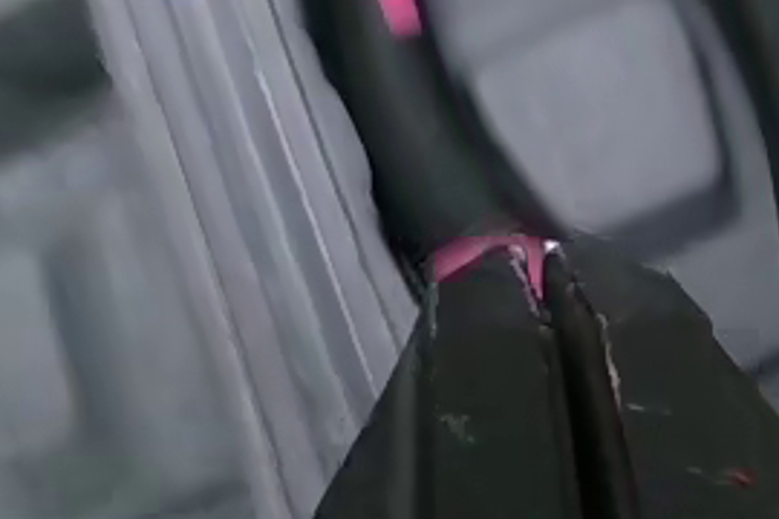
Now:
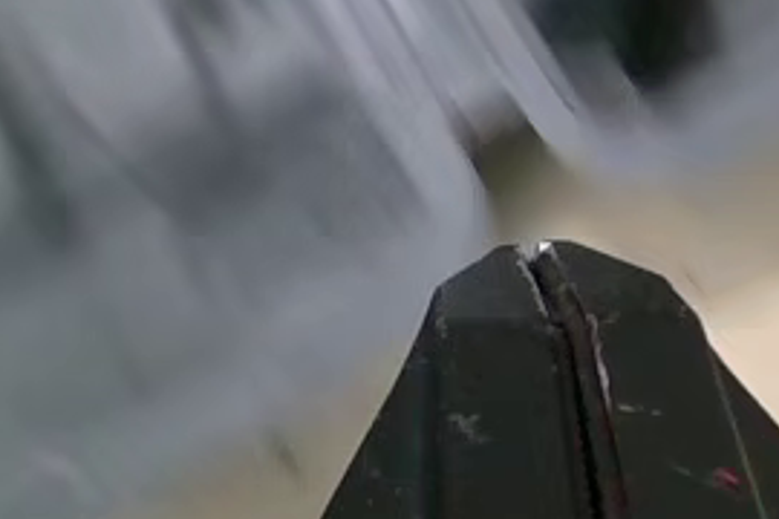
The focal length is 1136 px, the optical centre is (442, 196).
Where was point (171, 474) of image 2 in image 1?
out of view
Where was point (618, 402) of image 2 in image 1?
on the gripper
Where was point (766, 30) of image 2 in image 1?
out of view
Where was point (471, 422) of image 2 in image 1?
on the gripper
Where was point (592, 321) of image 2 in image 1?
on the gripper
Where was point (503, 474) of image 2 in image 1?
on the gripper
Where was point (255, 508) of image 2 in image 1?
out of view
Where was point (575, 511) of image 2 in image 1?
on the gripper
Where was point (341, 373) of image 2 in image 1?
out of view
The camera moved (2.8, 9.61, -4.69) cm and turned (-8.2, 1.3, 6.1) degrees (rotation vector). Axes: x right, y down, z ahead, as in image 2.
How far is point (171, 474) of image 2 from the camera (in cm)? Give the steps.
In image 1: out of view, so can't triangulate
Estimated depth ≈ 12.7 cm
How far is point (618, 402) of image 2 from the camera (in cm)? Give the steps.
In image 1: it moves with the camera, so can't triangulate
Estimated depth ≈ 6.9 cm
